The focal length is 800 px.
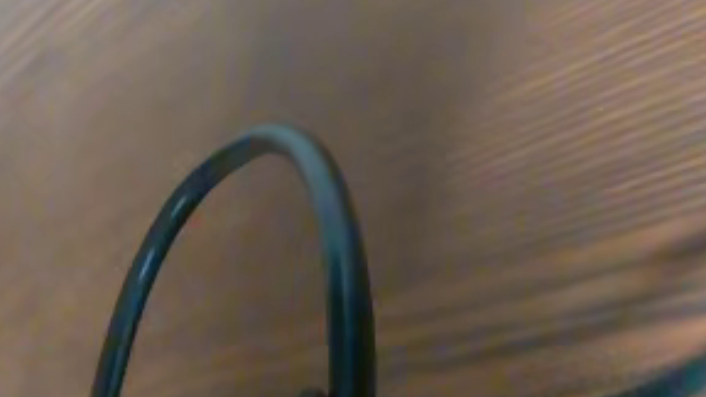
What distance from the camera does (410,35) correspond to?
0.198 meters

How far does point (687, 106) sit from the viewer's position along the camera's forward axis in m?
0.153

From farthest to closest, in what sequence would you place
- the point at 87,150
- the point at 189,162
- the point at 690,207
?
1. the point at 87,150
2. the point at 189,162
3. the point at 690,207

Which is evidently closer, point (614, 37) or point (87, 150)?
point (614, 37)

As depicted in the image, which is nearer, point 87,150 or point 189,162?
point 189,162

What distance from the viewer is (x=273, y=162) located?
22.2 centimetres

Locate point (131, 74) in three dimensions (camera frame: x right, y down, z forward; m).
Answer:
(-0.076, -0.043, 0.271)

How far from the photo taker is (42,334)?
0.281 metres

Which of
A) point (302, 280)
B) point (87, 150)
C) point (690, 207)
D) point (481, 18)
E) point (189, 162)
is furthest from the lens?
point (87, 150)

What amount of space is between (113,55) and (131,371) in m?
0.109

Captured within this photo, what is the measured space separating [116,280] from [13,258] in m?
0.067

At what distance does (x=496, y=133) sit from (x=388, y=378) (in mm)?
62

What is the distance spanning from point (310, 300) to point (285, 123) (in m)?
0.050

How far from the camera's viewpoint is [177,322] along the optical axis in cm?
23.7

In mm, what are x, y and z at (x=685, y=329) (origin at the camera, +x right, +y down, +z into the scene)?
(62, 24, 148)

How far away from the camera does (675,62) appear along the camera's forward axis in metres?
0.156

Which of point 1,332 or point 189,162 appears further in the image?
point 1,332

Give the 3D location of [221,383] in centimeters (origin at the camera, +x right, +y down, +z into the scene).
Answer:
(-3.6, 5.0, 22.2)

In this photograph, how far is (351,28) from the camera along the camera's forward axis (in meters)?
0.211

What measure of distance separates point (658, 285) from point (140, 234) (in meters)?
0.161

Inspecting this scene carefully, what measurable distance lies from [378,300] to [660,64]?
83 mm

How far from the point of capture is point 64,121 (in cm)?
29.3

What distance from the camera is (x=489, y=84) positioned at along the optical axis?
18.2 cm
